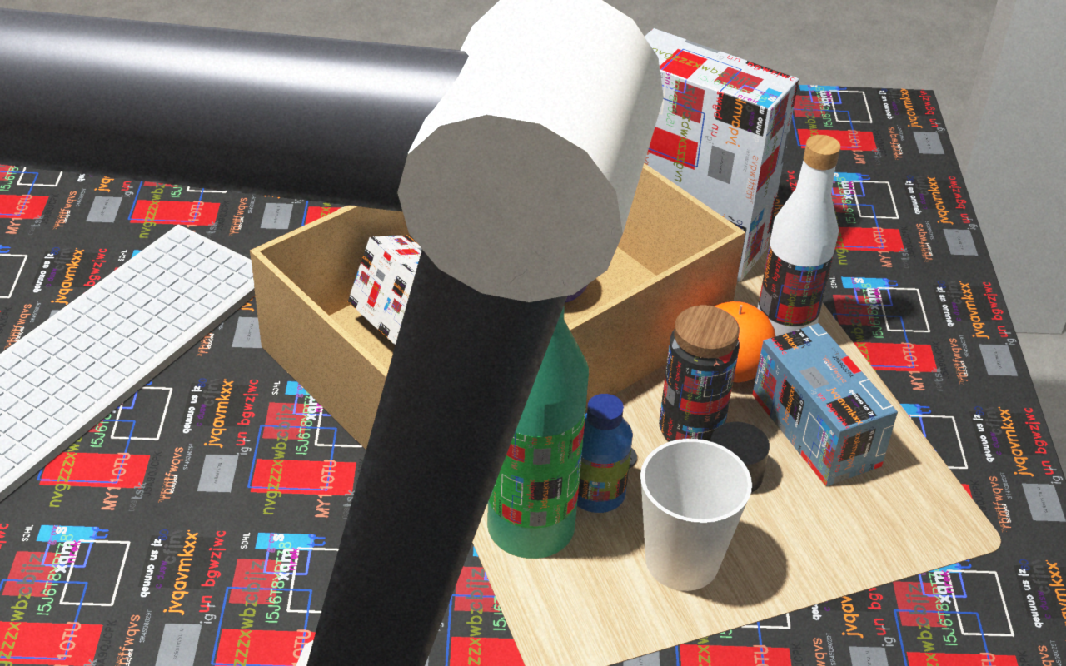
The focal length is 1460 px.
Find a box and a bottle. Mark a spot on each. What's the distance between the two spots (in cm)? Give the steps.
Box: at (824, 404), depth ≈ 127.9 cm
Bottle: at (803, 243), depth ≈ 133.4 cm
Difference in the image plane ≈ 14.4 cm
Depth difference = 133.4 − 127.9 = 5.5 cm
Straight-line distance = √(difference in the image plane² + depth difference²) = √(14.4² + 5.5²) = 15.4 cm
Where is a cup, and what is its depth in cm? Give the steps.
Pixel: (691, 494)
Opposite edges: (655, 578), (712, 443)
Size in pixels = √((712 − 655)² + (578 − 443)²) = 147 px
Physical size ≈ 12.2 cm
Distance = focal length × physical size / size in pixels = 1460 × 12.2 / 147 = 121.2 cm
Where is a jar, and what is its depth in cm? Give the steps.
Pixel: (699, 373)
Opposite edges: (666, 369), (733, 379)
Size in pixels = √((733 − 666)² + (379 − 369)²) = 68 px
Physical size ≈ 5.9 cm
Distance = focal length × physical size / size in pixels = 1460 × 5.9 / 68 = 126.7 cm
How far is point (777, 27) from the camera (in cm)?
360.8
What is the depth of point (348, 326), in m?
1.43
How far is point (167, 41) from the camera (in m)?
0.62
